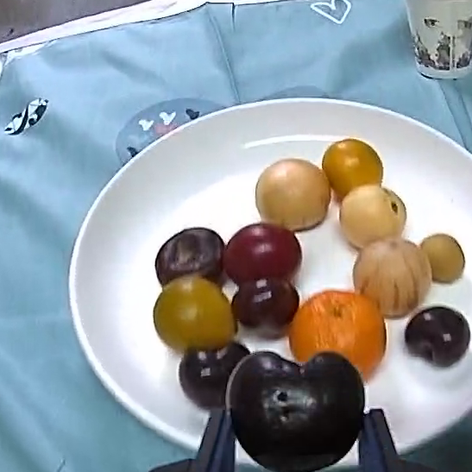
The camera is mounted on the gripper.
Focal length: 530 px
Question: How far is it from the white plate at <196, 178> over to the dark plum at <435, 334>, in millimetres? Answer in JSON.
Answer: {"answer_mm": 185}

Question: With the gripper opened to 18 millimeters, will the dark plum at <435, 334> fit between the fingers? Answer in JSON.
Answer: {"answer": false}

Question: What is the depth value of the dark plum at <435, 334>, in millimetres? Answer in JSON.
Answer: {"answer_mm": 249}

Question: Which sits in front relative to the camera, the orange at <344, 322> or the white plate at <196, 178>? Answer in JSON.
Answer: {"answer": "orange"}

